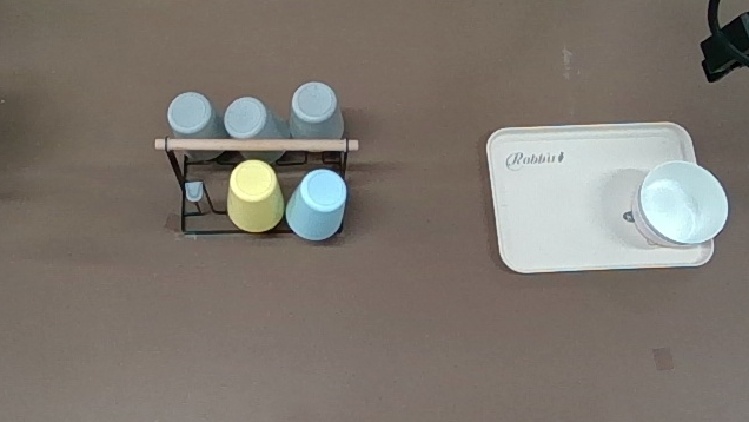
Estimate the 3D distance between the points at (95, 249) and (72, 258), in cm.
3.5
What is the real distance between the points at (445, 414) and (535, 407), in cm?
12.1
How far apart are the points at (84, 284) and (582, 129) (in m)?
0.764
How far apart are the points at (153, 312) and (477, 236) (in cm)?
47.3
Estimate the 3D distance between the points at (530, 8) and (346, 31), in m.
0.296
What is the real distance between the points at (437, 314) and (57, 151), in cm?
60.7
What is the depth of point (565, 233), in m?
1.101
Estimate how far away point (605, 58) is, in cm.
119.0
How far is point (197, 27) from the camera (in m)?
1.215
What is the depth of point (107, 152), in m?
1.147
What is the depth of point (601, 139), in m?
1.145
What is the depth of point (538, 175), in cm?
113.0
